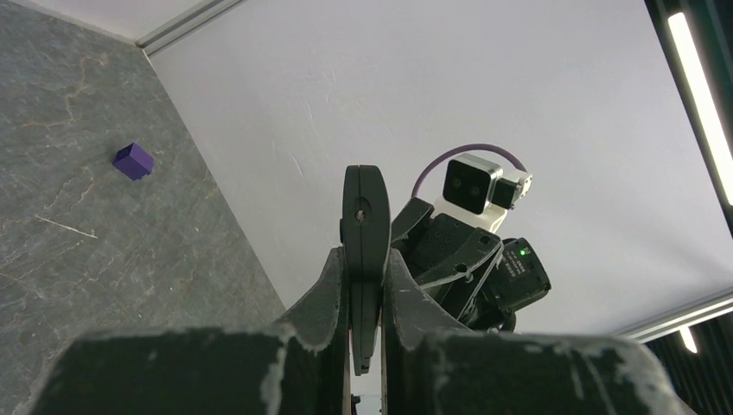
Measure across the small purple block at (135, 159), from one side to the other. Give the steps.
Physical size ≈ 4.5 cm
Opposite edges: (125, 174), (144, 149)
Size in the image = √((144 - 125)² + (174 - 149)²) = 31 px
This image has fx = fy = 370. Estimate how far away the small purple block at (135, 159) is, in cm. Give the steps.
Depth = focal length × physical size / size in the image = 370 × 4.5 / 31 = 53.7 cm
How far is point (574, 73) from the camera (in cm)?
74.4
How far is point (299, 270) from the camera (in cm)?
85.1
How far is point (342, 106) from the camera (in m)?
0.79
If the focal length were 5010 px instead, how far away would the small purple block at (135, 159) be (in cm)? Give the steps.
Depth = focal length × physical size / size in the image = 5010 × 4.5 / 31 = 727.3 cm
